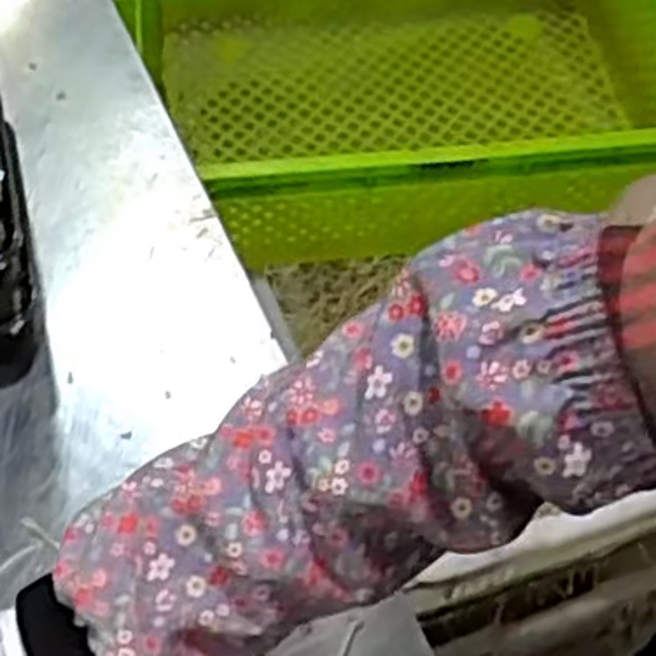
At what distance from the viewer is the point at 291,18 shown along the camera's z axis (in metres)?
1.249

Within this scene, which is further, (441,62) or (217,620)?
(441,62)

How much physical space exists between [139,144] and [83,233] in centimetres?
8.8

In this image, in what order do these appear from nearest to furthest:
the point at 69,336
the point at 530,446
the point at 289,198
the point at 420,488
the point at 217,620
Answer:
1. the point at 530,446
2. the point at 420,488
3. the point at 217,620
4. the point at 69,336
5. the point at 289,198

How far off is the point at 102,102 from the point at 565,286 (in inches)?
21.93

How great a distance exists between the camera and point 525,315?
1.194 feet

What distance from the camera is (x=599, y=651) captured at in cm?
143.6

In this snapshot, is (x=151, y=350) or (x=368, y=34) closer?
(x=151, y=350)

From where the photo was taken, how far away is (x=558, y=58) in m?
1.234

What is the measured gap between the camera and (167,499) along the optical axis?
1.457ft

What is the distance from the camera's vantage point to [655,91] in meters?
1.097

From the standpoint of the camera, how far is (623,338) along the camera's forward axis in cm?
33.6

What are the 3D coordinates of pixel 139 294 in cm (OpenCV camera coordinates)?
(-13.2, -2.3, 75.9)

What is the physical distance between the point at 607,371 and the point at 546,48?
0.968 meters

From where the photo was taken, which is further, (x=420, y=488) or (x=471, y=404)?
(x=420, y=488)

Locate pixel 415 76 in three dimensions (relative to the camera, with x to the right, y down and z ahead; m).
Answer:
(0.098, -0.283, 1.206)

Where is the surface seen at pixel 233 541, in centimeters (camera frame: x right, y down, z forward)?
(-3.7, 8.3, 43.4)

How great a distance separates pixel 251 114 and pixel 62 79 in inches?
13.37

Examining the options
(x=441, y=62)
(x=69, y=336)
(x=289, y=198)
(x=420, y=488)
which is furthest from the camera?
(x=441, y=62)

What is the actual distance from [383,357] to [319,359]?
45 millimetres

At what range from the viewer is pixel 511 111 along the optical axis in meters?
1.180

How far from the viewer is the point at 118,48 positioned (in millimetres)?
869

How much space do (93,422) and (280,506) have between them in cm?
29.6
